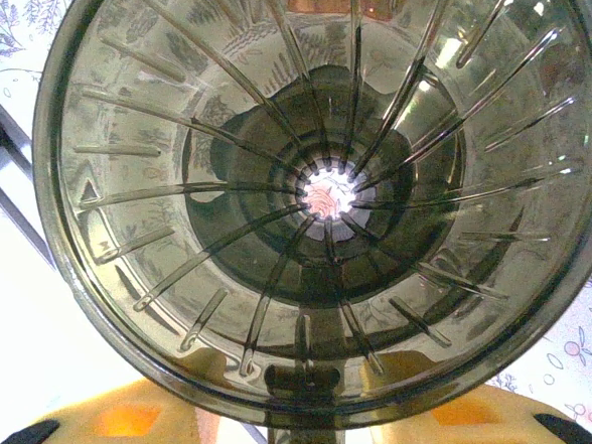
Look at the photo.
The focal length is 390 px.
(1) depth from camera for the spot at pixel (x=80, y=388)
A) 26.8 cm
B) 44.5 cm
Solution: A
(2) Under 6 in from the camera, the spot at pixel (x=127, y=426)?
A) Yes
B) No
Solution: A
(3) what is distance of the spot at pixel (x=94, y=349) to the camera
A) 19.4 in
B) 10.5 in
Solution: B
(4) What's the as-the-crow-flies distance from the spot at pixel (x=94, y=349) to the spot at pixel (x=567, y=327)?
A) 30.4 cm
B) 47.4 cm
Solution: A
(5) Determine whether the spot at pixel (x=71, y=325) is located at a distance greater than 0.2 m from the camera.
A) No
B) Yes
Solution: B
